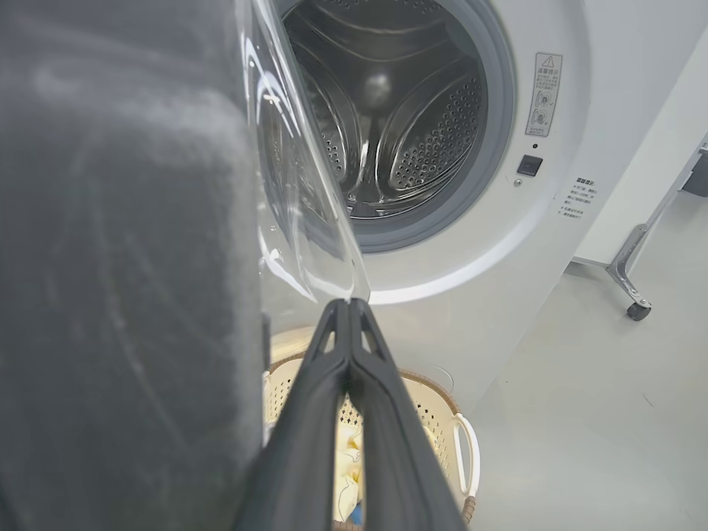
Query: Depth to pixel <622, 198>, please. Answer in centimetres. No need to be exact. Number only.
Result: 106
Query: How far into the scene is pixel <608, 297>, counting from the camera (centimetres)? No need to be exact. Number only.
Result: 117
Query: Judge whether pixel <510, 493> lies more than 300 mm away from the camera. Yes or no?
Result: yes
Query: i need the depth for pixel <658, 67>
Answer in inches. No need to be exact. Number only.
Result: 13
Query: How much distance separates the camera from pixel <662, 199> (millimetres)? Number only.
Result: 1063
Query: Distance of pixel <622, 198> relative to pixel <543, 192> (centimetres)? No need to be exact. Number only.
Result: 86
